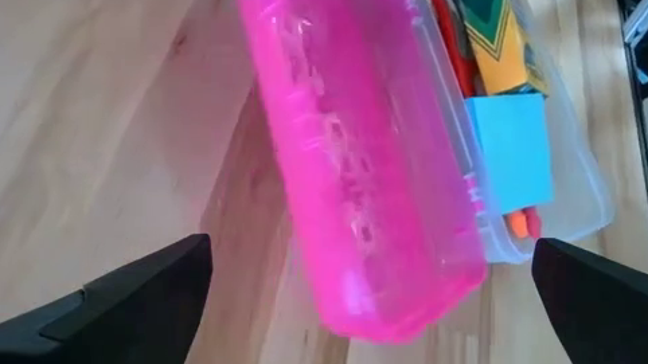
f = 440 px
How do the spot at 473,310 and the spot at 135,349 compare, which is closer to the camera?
The spot at 135,349 is nearer the lens.
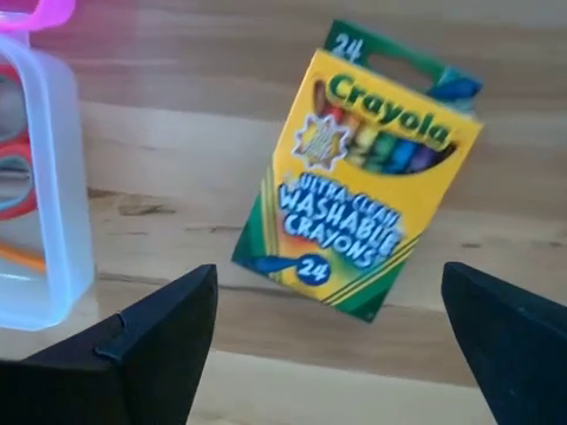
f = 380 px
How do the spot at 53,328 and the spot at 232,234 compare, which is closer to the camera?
The spot at 232,234 is nearer the lens.
